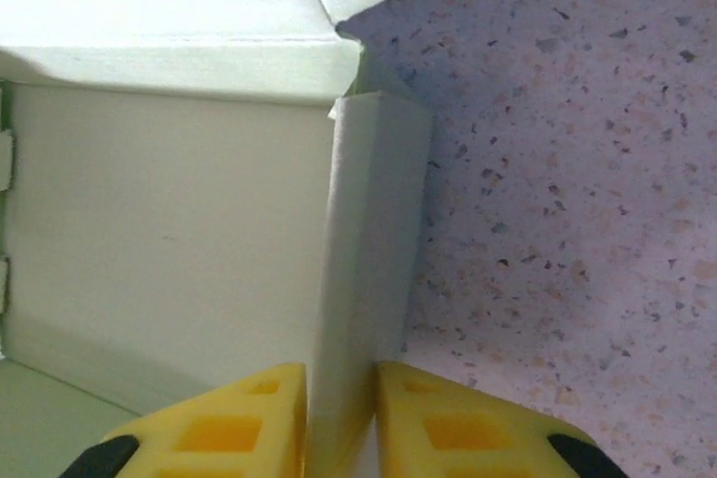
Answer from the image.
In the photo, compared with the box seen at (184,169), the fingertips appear lower.
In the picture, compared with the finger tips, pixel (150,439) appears lower.
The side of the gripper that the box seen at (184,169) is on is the left.
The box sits 13.7 cm from the camera.
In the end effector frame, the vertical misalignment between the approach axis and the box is 2.2 cm up.
